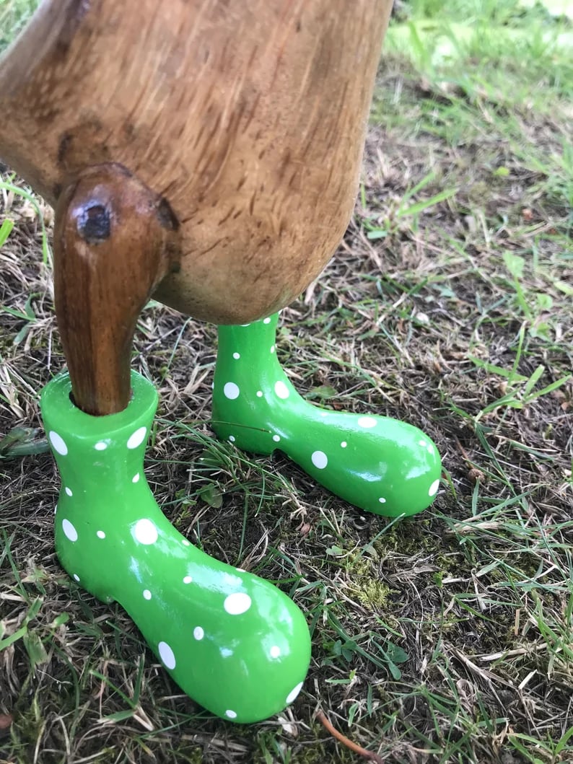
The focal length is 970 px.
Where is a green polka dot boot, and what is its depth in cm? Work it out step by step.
Location: (164, 568)
Edges: (41, 400), (276, 712)
Size in pixels = sqrt((276 - 41)^2 + (712 - 400)^2) = 391 px
Actual size ≈ 10.5 cm
Depth = focal length * actual size / size in pixels = 970 * 10.5 / 391 = 26.0 cm
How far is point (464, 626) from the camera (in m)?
0.302
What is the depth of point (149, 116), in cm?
21.7
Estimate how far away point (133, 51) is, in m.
0.214
